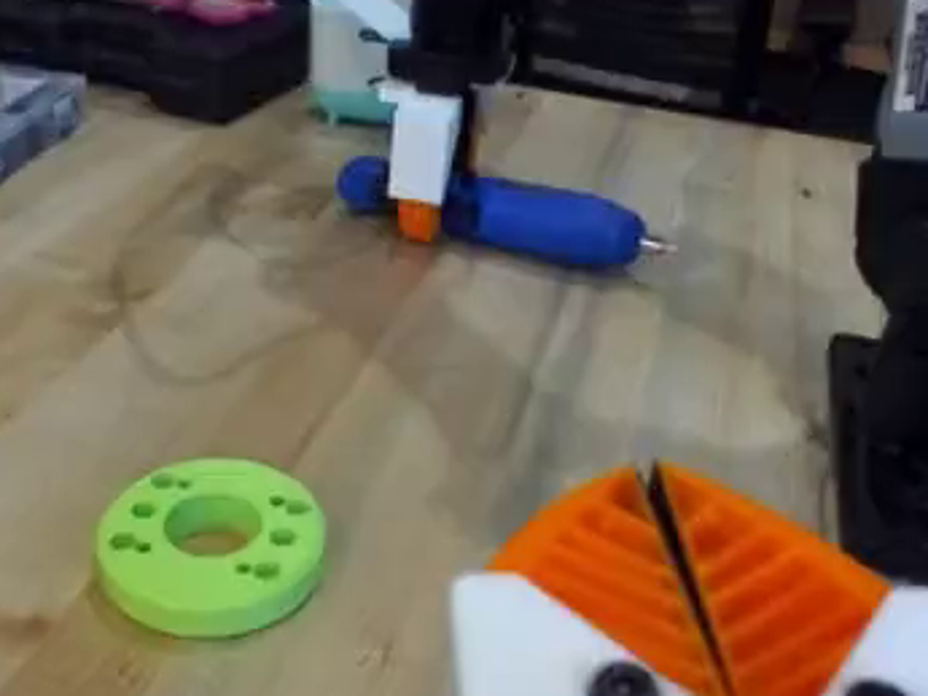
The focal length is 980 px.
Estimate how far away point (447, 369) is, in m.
0.52
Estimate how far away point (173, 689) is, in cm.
34.4
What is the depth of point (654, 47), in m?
1.60
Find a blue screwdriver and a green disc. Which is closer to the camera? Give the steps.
Blue screwdriver: at (560, 227), depth ≈ 60.9 cm
Green disc: at (213, 528), depth ≈ 40.1 cm
Compare the depths: 40.1 < 60.9
Answer: green disc
